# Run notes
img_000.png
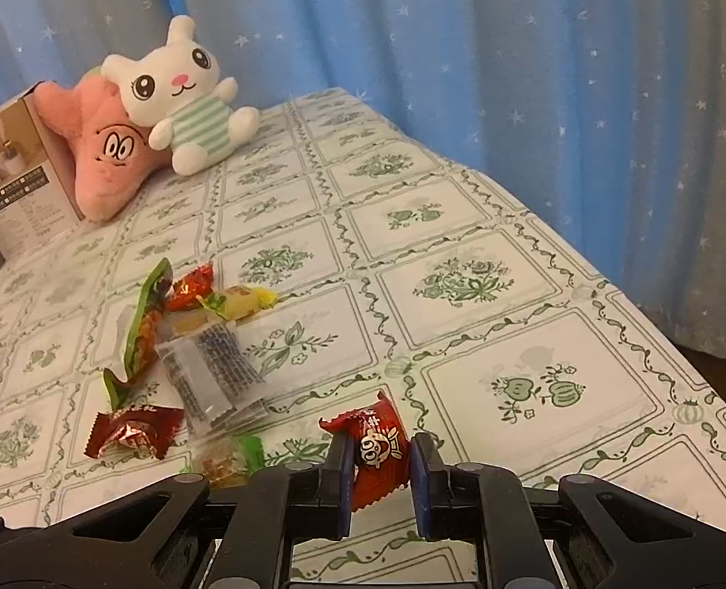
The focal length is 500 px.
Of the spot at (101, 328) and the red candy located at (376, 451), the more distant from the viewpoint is the spot at (101, 328).
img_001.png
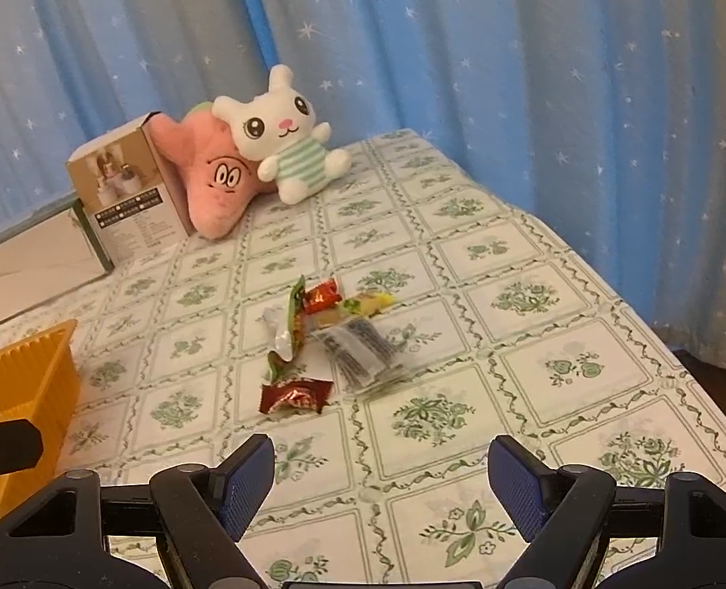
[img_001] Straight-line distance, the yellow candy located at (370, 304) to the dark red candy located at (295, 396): 0.112m.
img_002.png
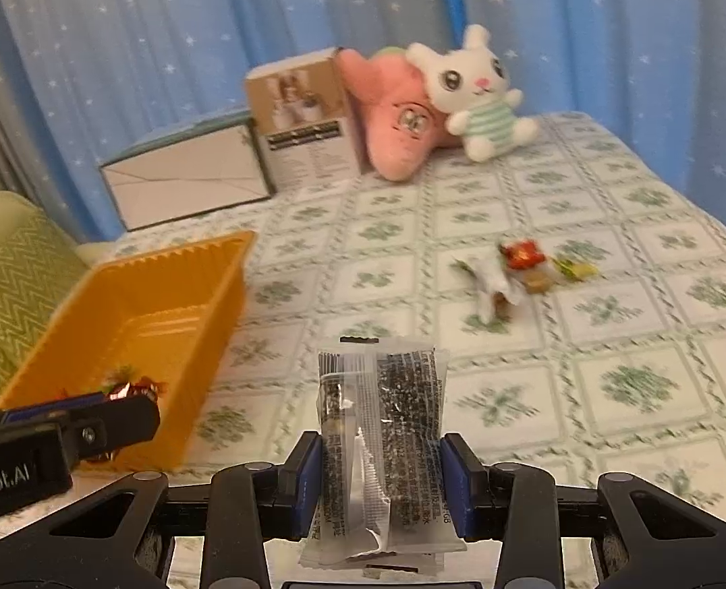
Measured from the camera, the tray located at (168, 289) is 0.529m away.
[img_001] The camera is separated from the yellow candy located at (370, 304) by 0.430m.
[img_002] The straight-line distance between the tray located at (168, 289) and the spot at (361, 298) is 0.222m.
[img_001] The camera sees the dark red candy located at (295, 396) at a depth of 0.356m.
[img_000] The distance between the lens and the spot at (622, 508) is 0.074m.
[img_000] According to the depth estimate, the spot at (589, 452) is 0.174m from the camera.
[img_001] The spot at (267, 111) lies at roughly 0.637m from the camera.
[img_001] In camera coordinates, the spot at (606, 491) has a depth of 0.078m.
